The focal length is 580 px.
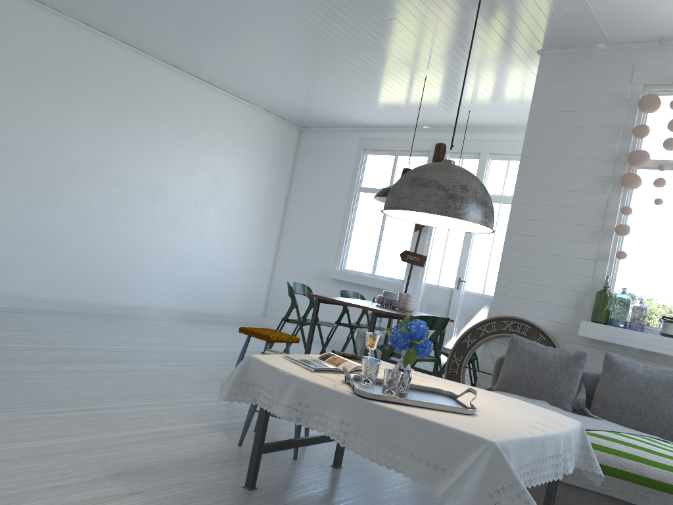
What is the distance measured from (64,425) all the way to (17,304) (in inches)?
174

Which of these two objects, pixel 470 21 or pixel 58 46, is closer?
pixel 470 21

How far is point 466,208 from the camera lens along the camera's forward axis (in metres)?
2.80

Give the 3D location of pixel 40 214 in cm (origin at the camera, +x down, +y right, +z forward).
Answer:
(-61, -372, 732)

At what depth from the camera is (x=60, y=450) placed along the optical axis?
3.12 meters

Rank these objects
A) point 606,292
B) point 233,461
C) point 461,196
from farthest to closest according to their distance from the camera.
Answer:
1. point 606,292
2. point 233,461
3. point 461,196

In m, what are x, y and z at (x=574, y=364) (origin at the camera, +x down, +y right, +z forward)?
(0.79, 1.84, 4.51)

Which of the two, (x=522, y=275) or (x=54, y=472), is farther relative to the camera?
(x=522, y=275)

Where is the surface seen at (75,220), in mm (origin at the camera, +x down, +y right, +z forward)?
(-560, -3437, 7686)

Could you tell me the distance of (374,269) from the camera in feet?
30.7

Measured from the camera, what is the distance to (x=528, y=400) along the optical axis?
4.38m

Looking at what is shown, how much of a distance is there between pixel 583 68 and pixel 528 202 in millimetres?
1311

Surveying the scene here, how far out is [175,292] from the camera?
9.08 meters

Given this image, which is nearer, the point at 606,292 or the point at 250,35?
the point at 250,35

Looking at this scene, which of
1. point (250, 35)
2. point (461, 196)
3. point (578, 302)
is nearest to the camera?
point (461, 196)

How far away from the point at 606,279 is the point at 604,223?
505 millimetres

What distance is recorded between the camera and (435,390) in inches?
117

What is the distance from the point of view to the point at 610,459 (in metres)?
3.51

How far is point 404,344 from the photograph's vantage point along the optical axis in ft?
9.73

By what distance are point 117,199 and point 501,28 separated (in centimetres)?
549

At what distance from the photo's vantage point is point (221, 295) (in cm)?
982

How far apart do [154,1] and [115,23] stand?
1189mm

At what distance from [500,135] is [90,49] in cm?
564
